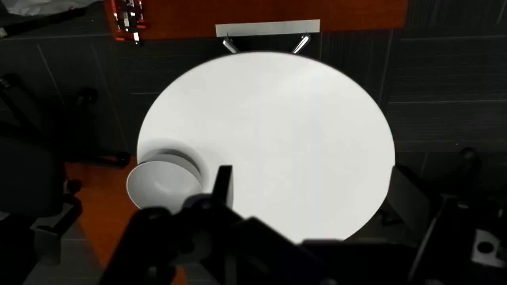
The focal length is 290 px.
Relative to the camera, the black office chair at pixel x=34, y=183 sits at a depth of 1.12 metres.
